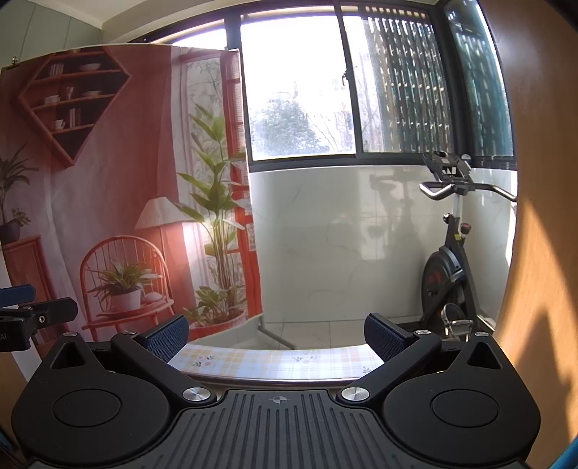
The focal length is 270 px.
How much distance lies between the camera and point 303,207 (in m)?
1.516

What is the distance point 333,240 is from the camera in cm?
154.5

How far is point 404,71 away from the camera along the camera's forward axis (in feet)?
4.417

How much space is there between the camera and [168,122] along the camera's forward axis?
1.009 meters

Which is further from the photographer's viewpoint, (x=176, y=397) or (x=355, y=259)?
(x=355, y=259)

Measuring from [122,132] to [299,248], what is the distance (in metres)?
1.127

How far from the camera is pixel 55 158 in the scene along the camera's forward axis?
0.739 metres

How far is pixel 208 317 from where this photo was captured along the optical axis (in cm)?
129.8

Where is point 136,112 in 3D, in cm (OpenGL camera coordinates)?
(-58.5, 58.5, -90.4)

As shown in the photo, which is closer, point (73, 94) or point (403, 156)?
point (73, 94)

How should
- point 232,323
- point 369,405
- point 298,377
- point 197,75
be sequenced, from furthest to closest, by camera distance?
point 232,323
point 197,75
point 298,377
point 369,405

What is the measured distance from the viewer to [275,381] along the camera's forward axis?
55.2 centimetres

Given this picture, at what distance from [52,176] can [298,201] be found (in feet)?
4.098

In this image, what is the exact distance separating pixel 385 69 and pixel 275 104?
0.787m

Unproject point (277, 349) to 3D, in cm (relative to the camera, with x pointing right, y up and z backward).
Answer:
(0.1, -53.6, -143.4)

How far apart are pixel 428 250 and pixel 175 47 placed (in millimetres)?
1777

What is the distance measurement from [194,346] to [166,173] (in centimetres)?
72.6

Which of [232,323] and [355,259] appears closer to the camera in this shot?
[232,323]

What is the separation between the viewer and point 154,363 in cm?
6.9

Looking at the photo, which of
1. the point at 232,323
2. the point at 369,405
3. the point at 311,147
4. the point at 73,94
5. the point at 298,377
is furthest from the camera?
the point at 311,147

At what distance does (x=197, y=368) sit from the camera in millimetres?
645

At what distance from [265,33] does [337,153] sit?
978mm

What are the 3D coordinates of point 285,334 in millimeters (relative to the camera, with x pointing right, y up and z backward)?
(55, -506, -1619)
